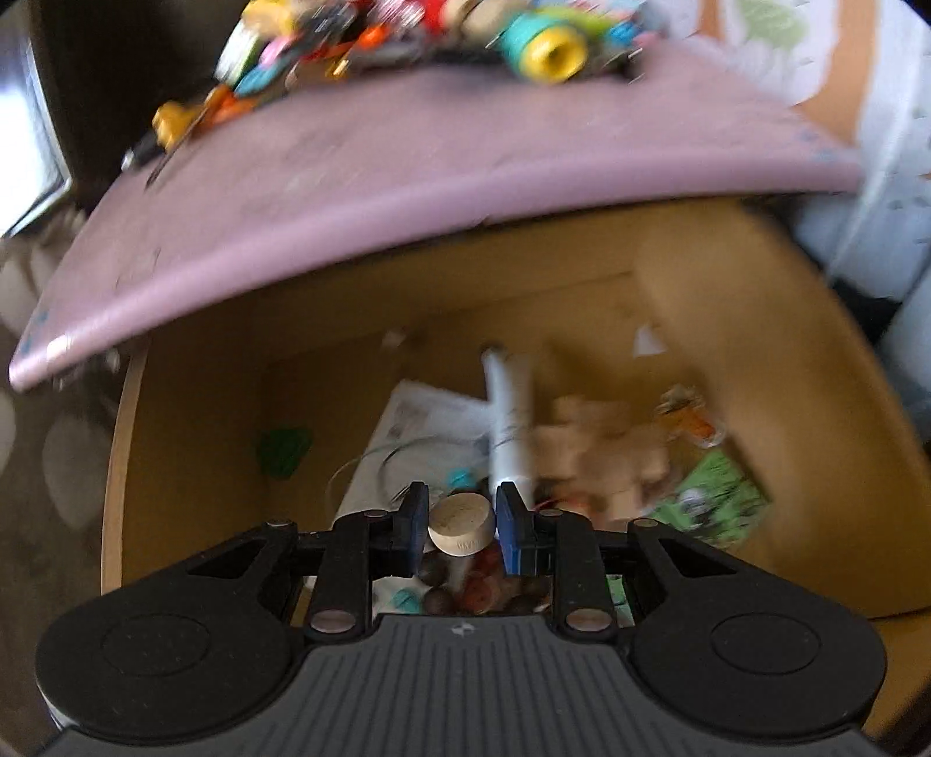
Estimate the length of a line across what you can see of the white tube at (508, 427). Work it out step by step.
Actual size ≈ 2.3 cm
Opposite edges: (491, 428), (531, 426)
Apparent size = √((531 - 491)² + (428 - 426)²) = 40 px
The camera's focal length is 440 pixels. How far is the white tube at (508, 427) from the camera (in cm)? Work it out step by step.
Distance from the camera = focal length × actual size / apparent size = 440 × 2.3 / 40 = 25.3 cm
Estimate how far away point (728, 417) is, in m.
0.262
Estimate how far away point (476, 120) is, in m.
0.158
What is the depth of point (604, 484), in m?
0.214
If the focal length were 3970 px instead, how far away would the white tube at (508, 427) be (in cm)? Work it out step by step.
Distance from the camera = focal length × actual size / apparent size = 3970 × 2.3 / 40 = 228.3 cm
